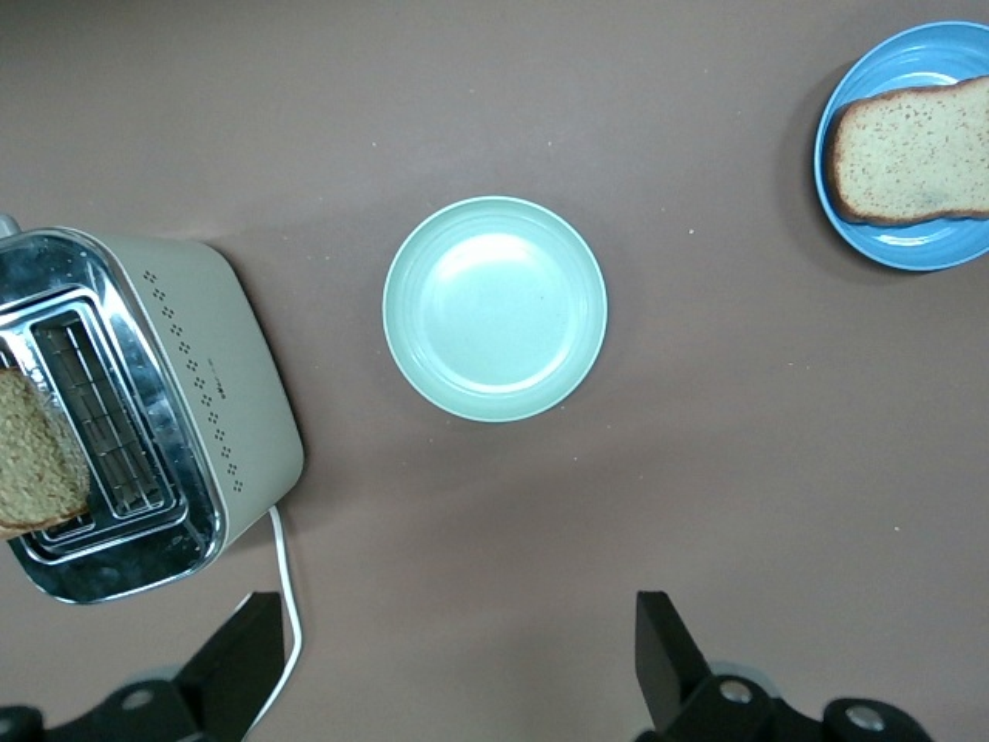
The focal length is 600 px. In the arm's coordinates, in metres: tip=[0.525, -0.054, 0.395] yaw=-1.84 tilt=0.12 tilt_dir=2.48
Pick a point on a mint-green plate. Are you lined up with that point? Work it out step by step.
Mint-green plate: pixel (496, 300)
Spot straight below the gripper: (507, 361)
Gap right in the image ≈ -0.009 m
Gap up in the image ≈ 0.056 m
Image right, in the arm's axes = (cos(yaw), sin(yaw)) = (cos(-1.84), sin(-1.84)) = (-0.266, -0.964)
Image up, in the arm's axes = (-sin(yaw), cos(yaw)) = (0.964, -0.266)
Move = gap right × image right + gap up × image up = -0.009 × (-0.266, -0.964) + 0.056 × (0.964, -0.266) = (0.056, -0.006) m
New position = tip + move = (0.525, -0.054) + (0.056, -0.006) = (0.581, -0.060) m
Distance to move = √(0.056² + (-0.006)²) = 0.056 m
Lined up (within 0.02 m)? 0.056 ≥ 0.02, so no
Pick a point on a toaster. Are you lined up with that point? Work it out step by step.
Toaster: pixel (135, 331)
Spot straight below the gripper: (507, 361)
Gap right in the image ≈ -0.232 m
Gap up in the image ≈ 0.053 m
Image right, in the arm's axes = (cos(yaw), sin(yaw)) = (cos(-1.84), sin(-1.84)) = (-0.266, -0.964)
Image up, in the arm's axes = (-sin(yaw), cos(yaw)) = (0.964, -0.266)
Move = gap right × image right + gap up × image up = -0.232 × (-0.266, -0.964) + 0.053 × (0.964, -0.266) = (0.113, 0.210) m
New position = tip + move = (0.525, -0.054) + (0.113, 0.210) = (0.638, 0.156) m
Distance to move = √(0.113² + 0.210²) = 0.238 m
Lined up (within 0.02 m)? 0.238 ≥ 0.02, so no
